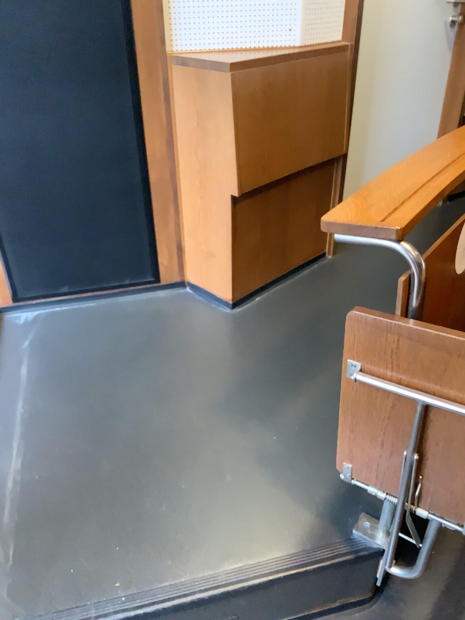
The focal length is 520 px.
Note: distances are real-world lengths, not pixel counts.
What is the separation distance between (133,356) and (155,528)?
0.70 metres

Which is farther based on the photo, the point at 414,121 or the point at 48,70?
the point at 414,121

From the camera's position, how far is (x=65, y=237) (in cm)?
196

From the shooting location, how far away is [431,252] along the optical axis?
3.37ft

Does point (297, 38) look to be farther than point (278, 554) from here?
Yes

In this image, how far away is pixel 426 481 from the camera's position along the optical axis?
0.99 metres

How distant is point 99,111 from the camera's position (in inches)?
69.3

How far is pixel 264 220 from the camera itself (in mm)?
2018

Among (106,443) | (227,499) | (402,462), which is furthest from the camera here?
(106,443)

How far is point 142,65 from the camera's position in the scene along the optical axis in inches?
68.0

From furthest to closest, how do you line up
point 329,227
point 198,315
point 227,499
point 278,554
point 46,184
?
point 198,315
point 46,184
point 227,499
point 278,554
point 329,227

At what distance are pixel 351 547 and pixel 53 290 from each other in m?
1.44

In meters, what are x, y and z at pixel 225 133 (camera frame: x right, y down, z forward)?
(-0.02, -0.56, 1.72)

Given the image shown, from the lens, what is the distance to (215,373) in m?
1.73

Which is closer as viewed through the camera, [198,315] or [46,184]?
[46,184]

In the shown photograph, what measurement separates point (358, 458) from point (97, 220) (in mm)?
1339

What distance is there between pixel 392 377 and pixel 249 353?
0.92 metres

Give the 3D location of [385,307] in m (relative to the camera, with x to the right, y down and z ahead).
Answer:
(0.60, 0.02, 2.04)

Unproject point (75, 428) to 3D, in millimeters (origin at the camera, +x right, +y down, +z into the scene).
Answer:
(-458, 367, 1518)

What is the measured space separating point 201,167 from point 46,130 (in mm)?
535

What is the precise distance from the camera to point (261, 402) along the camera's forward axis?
1.61m

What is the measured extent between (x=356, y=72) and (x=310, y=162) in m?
0.51

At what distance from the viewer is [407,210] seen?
2.96ft
